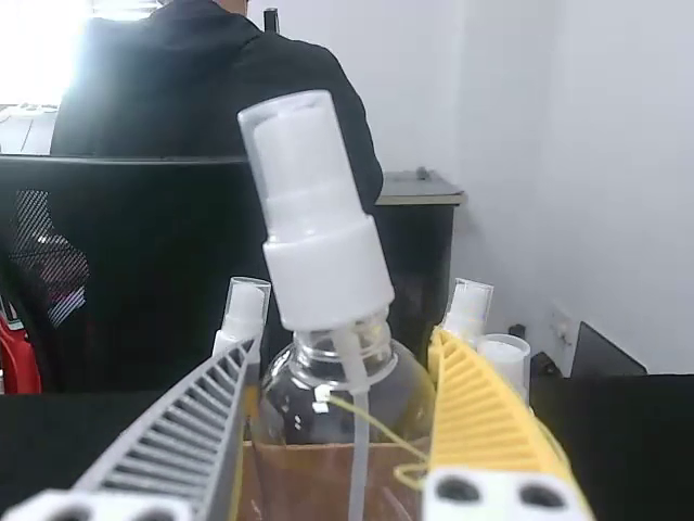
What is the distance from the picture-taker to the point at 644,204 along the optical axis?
106.1 centimetres

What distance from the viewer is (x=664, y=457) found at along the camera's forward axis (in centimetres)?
35.1

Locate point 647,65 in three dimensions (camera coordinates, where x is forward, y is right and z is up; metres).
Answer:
(1.042, 0.663, 0.398)

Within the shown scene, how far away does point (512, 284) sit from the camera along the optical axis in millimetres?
1586

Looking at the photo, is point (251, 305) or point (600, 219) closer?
point (251, 305)

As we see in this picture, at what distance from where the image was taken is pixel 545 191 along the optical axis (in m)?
1.419

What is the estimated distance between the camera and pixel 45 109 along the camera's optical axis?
2071mm

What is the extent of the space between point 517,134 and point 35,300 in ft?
4.317

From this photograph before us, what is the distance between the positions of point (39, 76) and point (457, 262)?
185.7 centimetres

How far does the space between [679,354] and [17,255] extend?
118.0 cm

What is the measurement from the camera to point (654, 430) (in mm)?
383

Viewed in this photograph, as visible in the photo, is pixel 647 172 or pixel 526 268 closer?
pixel 647 172

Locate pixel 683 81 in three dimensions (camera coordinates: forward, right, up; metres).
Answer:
(0.943, 0.671, 0.330)

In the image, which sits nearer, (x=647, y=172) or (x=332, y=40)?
(x=647, y=172)

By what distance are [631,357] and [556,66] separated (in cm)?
77.2

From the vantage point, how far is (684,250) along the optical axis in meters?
0.960

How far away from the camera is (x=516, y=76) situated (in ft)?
4.730

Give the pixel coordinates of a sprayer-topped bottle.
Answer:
(326, 262)
